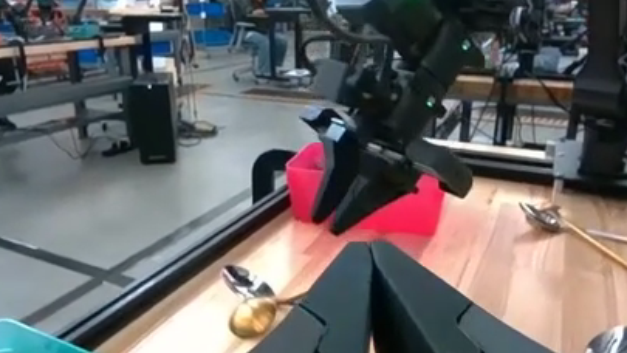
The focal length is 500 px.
So is the spot at pixel column 175, row 175 further from the camera than 2 m, would you say? Yes or no? Answer: yes
So is the spot at pixel column 356, row 253 further from the camera than 0.05 m, would you say? Yes or no? Answer: yes
So is the spot at pixel column 169, row 169 further from the camera than 7.1 m, would you say? Yes or no? Answer: no
So is the spot at pixel column 73, row 243 further from the camera than 6 m, would you say? Yes or no? Answer: no
So is the spot at pixel column 277, row 113 further from the camera than 3 m, would you say? Yes or no? Answer: yes
So is the spot at pixel column 121, row 228 further from the camera than 6 m, would you say? Yes or no? Answer: no
Estimate the camera's range to the spot at pixel column 14, row 276. Answer: approximately 2.2 m
The spot at pixel column 73, row 243 and the spot at pixel column 14, row 276: distance? Answer: approximately 0.3 m
